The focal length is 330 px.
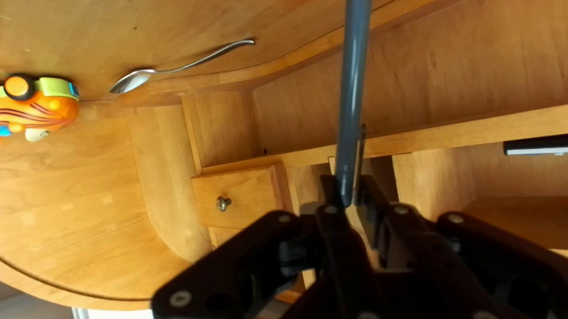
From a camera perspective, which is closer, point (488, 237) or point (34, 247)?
point (488, 237)

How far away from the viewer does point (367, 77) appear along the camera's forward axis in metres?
0.450

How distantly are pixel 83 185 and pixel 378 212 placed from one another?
0.545m

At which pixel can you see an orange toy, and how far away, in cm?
(40,108), 37.8 cm

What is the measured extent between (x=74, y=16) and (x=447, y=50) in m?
0.372

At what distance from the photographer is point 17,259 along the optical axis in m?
0.474

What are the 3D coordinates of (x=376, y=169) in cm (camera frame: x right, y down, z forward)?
(10.2, 1.0, 36.8)

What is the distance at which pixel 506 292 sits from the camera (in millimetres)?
103

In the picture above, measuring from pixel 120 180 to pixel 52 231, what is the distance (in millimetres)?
123

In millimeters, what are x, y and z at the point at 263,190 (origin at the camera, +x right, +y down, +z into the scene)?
(-29, 37, 402)

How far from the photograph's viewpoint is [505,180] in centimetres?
35.4

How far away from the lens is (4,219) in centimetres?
46.7

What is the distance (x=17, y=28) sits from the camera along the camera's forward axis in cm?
26.8

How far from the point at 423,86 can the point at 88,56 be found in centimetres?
38.8

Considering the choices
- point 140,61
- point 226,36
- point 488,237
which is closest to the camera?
point 488,237

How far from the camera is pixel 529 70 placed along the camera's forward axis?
12.64 inches

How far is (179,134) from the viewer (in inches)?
25.12

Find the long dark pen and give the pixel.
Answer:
(353, 98)

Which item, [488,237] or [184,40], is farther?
[184,40]
